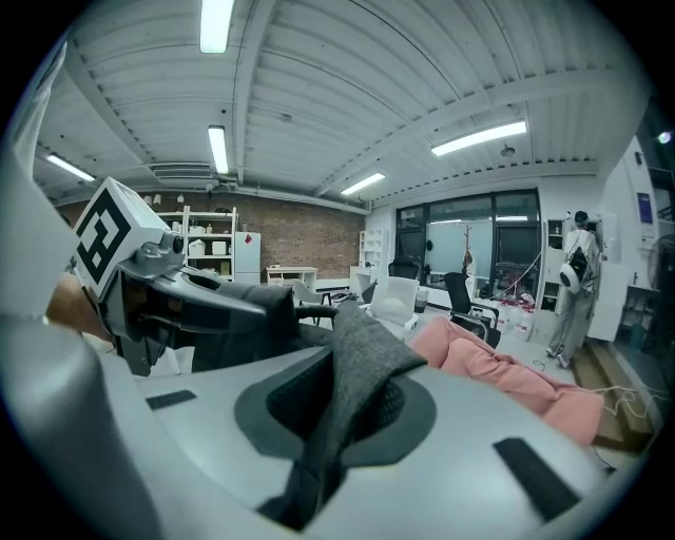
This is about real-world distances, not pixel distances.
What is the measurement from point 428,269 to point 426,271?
0.081 metres

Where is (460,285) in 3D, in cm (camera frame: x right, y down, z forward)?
(127.0, 17.0, 145.8)

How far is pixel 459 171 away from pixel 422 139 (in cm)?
135.4

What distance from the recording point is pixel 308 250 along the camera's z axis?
447.8cm

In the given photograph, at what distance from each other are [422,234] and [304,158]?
345.6 centimetres

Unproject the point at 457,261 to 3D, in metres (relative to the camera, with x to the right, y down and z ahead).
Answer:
(2.773, -0.198, 3.303)

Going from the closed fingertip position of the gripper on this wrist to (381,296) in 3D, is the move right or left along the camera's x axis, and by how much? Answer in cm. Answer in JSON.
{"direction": "right", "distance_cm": 44.7}

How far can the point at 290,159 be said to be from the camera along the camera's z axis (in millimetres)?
2682

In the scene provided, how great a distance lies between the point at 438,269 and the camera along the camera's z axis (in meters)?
3.745

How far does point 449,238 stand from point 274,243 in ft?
14.561

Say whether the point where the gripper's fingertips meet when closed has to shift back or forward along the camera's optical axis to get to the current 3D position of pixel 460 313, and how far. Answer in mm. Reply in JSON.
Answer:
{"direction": "forward", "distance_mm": 1114}

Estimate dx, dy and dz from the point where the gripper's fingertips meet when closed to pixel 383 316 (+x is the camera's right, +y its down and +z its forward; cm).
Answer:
(46.5, 46.0, 153.9)

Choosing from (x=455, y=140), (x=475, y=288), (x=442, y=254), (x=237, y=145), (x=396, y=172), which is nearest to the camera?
(x=455, y=140)

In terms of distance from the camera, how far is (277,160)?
2693 mm

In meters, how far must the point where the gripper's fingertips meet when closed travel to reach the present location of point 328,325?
2.508

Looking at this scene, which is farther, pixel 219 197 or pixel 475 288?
pixel 219 197

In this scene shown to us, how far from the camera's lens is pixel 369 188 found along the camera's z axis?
405.2cm

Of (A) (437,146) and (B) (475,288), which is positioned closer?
(A) (437,146)

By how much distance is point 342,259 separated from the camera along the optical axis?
510.8cm

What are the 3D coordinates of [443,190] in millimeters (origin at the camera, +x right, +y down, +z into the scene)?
(2420, -1865, 3150)

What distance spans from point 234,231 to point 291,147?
1.975 meters

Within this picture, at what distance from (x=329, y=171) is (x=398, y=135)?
178.2cm

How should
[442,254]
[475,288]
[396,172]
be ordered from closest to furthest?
[475,288], [396,172], [442,254]

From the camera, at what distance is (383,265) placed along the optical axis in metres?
4.547

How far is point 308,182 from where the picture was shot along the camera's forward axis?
3808mm

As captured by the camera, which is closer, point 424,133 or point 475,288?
point 424,133

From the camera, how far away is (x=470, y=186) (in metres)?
2.669
